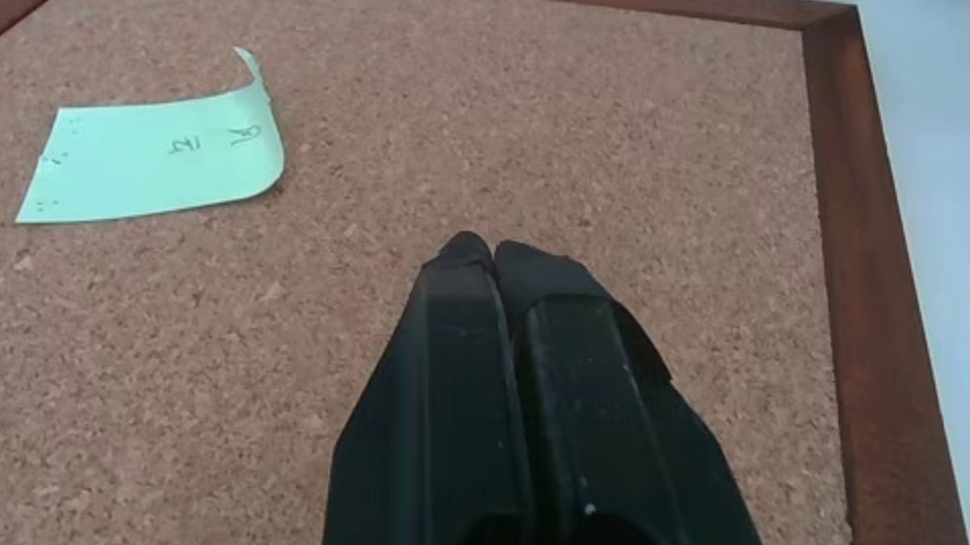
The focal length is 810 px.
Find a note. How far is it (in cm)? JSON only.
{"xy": [163, 146], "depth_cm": 21.9}
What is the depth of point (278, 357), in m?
0.164
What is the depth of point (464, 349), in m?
0.069
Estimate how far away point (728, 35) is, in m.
0.257
